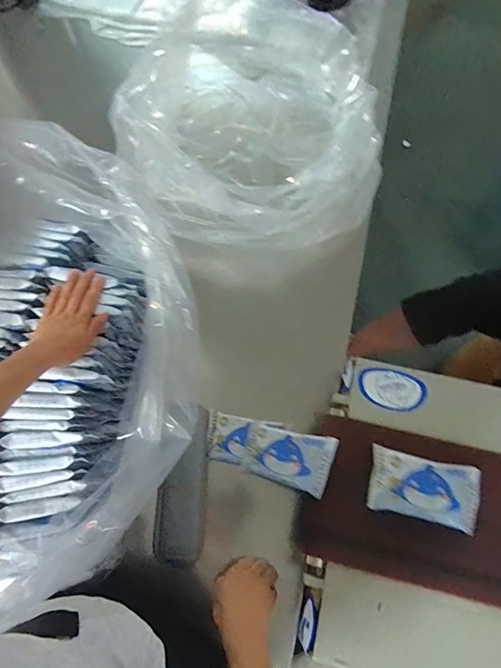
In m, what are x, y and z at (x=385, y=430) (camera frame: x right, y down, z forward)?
(0.195, 0.143, 0.581)

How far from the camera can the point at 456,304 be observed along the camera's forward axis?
1.01 m

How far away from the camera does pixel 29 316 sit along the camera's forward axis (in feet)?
1.88

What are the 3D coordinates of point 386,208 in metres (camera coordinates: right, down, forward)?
(0.679, -0.631, 2.093)

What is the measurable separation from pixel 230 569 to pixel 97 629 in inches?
9.16

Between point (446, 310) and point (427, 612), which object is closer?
point (427, 612)

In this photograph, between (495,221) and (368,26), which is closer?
(368,26)

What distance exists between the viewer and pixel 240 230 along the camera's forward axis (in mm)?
766

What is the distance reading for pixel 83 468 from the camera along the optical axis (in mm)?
489

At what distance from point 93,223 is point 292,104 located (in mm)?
565

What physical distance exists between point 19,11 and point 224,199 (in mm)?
970

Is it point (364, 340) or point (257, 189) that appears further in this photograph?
point (364, 340)

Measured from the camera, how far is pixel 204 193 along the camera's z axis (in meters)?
0.69

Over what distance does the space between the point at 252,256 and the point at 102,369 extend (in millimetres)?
398

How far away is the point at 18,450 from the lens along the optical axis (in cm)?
50.4

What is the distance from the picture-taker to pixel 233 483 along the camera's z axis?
1151 mm

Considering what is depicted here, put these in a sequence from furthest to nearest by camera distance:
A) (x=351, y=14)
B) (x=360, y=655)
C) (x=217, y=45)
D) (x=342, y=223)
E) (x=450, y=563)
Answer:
1. (x=351, y=14)
2. (x=217, y=45)
3. (x=342, y=223)
4. (x=450, y=563)
5. (x=360, y=655)

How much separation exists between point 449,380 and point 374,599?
357 millimetres

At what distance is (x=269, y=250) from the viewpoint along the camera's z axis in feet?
2.65

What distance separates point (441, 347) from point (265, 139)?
2.152ft

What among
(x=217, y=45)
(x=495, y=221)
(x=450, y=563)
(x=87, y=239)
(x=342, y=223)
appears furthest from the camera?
(x=495, y=221)

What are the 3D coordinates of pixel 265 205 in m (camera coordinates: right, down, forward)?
(0.024, -0.231, 0.726)

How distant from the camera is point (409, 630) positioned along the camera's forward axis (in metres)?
0.50
